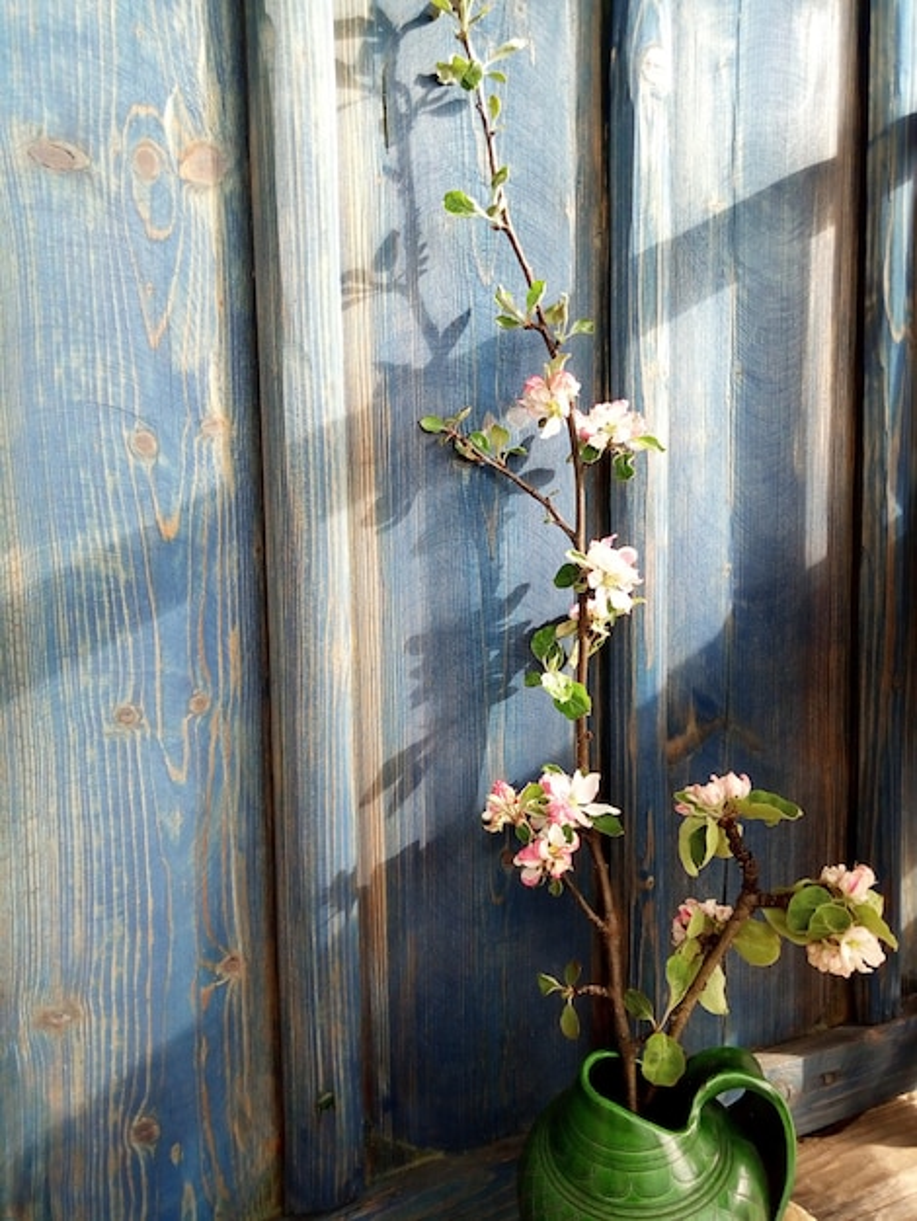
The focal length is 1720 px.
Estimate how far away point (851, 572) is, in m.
1.309
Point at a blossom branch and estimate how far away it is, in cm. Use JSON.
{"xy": [506, 472], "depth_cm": 111.6}
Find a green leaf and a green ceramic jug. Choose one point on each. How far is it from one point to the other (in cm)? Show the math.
Green leaf: at (767, 808), depth ≈ 106.6 cm
Green ceramic jug: at (662, 1147), depth ≈ 104.6 cm
Offset in the image plane ≈ 21.5 cm
Depth offset = 106.6 - 104.6 = 2.0 cm
Distance = √(offset in the image plane² + depth offset²) = √(21.5² + 2.0²) = 21.6 cm
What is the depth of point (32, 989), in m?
1.017
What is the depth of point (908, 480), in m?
1.305
